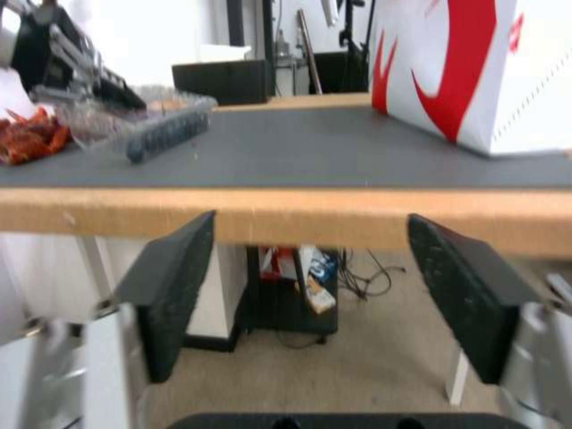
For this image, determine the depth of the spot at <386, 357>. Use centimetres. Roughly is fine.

113

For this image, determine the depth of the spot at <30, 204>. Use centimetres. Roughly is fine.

24

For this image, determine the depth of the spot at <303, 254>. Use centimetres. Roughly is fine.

121

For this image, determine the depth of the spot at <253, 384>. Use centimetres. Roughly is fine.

107

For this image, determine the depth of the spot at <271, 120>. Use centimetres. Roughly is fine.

49

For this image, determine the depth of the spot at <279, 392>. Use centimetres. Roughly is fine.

104

